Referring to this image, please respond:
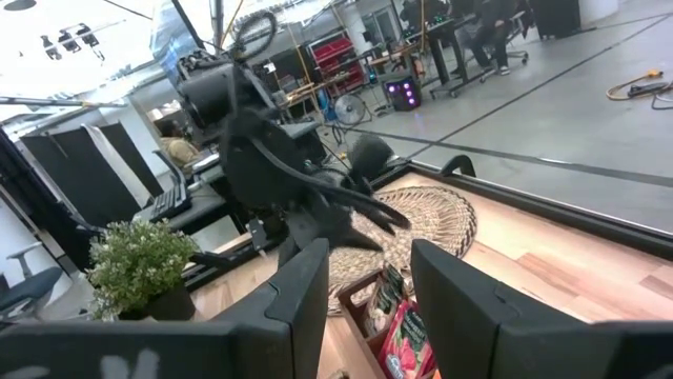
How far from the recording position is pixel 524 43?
4613 millimetres

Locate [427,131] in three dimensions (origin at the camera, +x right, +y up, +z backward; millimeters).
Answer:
(1025, 701, -3905)

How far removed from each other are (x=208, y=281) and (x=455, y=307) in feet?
2.55

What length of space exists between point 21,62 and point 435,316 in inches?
230.74

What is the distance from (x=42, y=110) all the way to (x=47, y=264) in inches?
88.15

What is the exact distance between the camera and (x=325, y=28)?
4695 millimetres

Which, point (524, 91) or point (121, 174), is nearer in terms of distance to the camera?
point (524, 91)

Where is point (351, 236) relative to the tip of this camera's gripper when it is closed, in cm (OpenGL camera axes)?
(0.6, -3.2, -28.6)

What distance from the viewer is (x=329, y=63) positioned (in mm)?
4827

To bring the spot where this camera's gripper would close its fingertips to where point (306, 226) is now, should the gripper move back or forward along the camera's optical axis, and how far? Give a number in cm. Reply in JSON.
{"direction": "forward", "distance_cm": 20.2}

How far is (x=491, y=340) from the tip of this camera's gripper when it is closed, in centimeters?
5.2

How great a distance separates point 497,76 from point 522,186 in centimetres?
321.0

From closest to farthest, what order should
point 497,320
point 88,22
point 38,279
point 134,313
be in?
1. point 497,320
2. point 134,313
3. point 38,279
4. point 88,22

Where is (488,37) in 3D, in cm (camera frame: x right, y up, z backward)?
(200.4, 206.1, -451.2)

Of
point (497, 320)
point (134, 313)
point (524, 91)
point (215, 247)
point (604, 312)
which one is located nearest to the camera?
point (497, 320)

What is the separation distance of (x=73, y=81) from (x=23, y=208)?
497.4cm

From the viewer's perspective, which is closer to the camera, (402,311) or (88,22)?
(402,311)

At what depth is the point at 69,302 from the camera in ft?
10.44

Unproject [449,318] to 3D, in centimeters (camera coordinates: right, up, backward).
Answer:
(2.5, -2.9, -7.8)

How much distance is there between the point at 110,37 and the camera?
4.42m

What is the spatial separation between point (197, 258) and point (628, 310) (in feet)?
2.36

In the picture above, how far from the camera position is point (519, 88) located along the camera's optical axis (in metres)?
3.89

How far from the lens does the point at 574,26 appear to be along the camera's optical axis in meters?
4.41

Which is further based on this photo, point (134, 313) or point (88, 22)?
point (88, 22)

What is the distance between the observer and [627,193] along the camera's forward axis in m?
1.73

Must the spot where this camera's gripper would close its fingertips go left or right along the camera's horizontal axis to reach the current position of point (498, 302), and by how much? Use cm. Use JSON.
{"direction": "right", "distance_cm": 2.0}

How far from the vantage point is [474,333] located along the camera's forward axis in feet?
0.22
